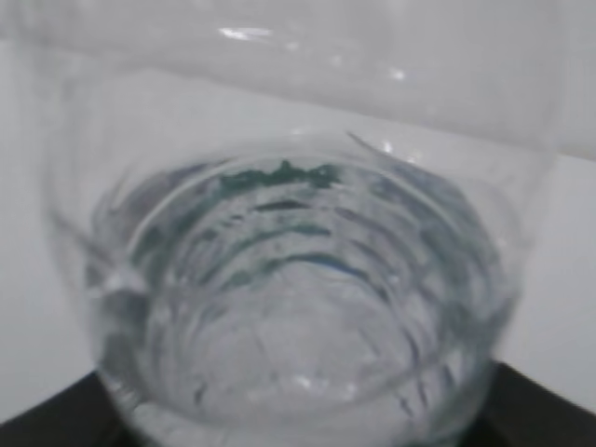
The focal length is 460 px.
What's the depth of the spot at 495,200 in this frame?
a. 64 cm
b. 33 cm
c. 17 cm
b. 33 cm

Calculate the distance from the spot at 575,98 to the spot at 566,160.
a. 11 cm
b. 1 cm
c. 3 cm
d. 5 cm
d. 5 cm

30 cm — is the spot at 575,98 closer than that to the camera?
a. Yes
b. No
b. No

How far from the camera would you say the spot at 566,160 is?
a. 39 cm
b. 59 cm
a. 39 cm

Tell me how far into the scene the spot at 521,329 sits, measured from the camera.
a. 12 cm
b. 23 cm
b. 23 cm

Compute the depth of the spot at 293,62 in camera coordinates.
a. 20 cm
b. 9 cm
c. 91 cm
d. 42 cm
d. 42 cm

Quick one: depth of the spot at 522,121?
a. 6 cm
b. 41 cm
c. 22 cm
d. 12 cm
b. 41 cm

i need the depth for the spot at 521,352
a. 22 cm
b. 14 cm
a. 22 cm

